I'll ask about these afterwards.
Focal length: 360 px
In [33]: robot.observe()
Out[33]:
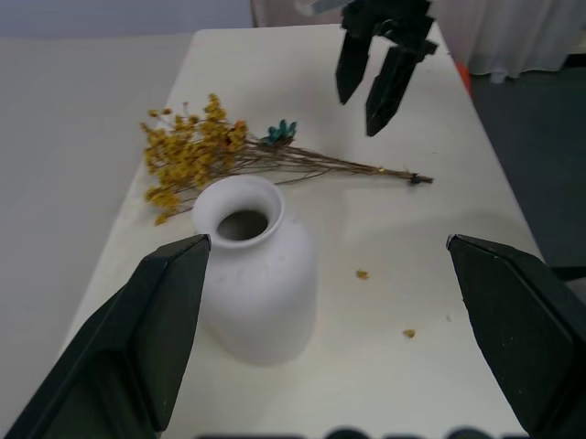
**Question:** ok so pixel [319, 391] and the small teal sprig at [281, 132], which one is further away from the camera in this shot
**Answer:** the small teal sprig at [281, 132]

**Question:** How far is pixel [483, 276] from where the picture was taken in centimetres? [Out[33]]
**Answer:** 8.5 centimeters

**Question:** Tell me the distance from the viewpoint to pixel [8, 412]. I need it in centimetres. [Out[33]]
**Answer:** 25.6 centimeters

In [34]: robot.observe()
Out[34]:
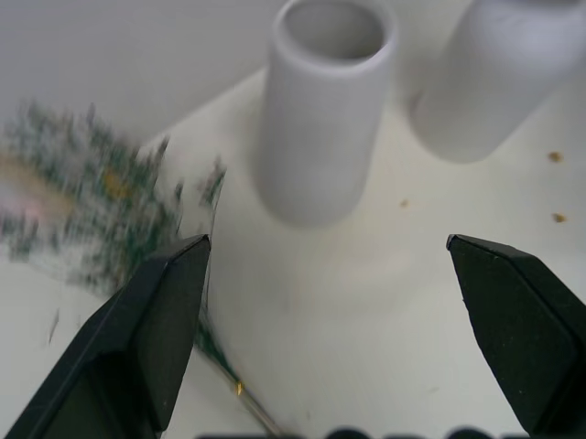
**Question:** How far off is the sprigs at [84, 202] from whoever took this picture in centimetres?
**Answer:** 19.7 centimeters

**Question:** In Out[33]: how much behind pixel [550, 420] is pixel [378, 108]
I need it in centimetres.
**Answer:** 21.8 centimeters

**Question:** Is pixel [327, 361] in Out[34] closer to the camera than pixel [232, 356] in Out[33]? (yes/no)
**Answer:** yes

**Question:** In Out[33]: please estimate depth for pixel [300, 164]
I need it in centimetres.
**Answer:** 37.8 centimeters

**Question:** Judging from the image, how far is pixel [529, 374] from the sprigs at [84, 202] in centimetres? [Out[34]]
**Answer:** 21.0 centimeters

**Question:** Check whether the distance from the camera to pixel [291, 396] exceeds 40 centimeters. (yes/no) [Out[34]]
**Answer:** no

